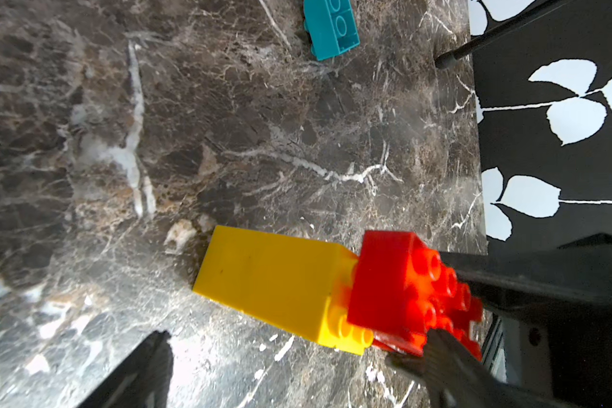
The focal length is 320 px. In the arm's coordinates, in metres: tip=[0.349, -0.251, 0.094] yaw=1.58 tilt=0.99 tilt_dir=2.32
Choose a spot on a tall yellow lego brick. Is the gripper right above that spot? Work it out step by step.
Tall yellow lego brick: pixel (280, 278)
Going straight down, the gripper lands at: (164, 295)
Error right in the picture ≈ 0.018 m
Error up in the picture ≈ 0.012 m
Picture right, in the arm's axes = (cos(yaw), sin(yaw)) = (cos(1.58), sin(1.58)) = (-0.009, 1.000)
Picture up, in the arm's axes = (-sin(yaw), cos(yaw)) = (-1.000, -0.009)
Move = error right * picture right + error up * picture up = 0.018 * (-0.009, 1.000) + 0.012 * (-1.000, -0.009) = (-0.012, 0.018) m
Goal = tip + move = (0.349, -0.251) + (-0.012, 0.018) = (0.337, -0.233) m
Distance to move = sqrt((-0.012)^2 + 0.018^2) = 0.022 m
Lined up (within 0.02 m)? 0.022 >= 0.02, so no
